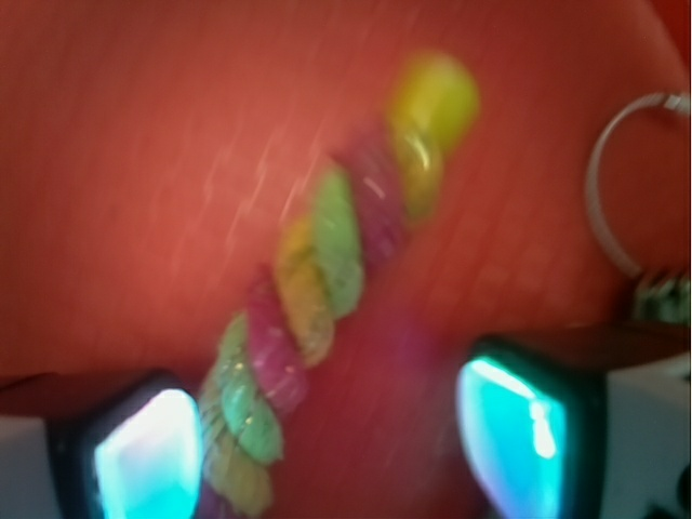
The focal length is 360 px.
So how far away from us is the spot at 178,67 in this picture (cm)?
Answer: 7.4
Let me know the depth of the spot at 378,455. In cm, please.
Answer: 8.0
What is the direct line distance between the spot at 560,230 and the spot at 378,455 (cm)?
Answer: 6.8
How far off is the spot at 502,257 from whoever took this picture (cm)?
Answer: 8.2
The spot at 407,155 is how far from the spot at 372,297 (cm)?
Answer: 3.1
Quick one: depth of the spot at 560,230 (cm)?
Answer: 8.3
